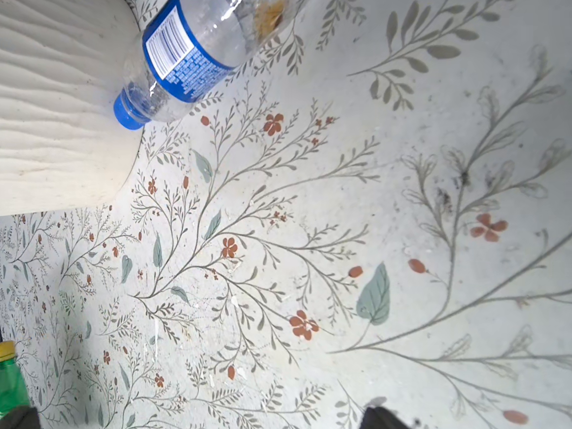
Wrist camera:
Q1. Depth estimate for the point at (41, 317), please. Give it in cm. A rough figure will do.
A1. 46 cm

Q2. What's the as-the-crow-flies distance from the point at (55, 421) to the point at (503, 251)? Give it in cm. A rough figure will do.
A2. 61 cm

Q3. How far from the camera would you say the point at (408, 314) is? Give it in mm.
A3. 194 mm

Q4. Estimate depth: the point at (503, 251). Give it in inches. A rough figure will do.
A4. 7 in

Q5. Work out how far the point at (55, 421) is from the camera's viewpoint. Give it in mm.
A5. 449 mm

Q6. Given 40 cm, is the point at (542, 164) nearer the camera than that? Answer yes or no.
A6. Yes

